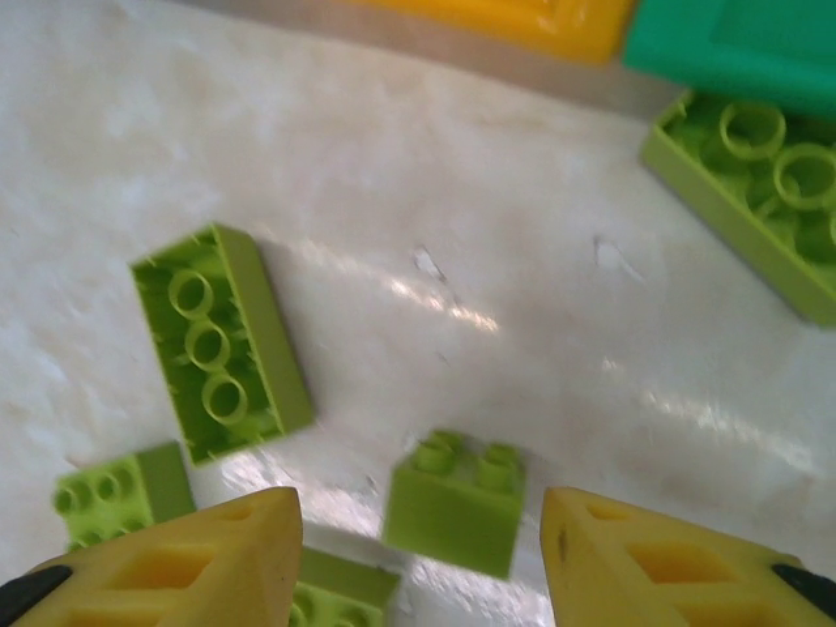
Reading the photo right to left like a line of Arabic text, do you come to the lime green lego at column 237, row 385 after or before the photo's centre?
after
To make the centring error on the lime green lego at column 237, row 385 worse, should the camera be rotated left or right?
right
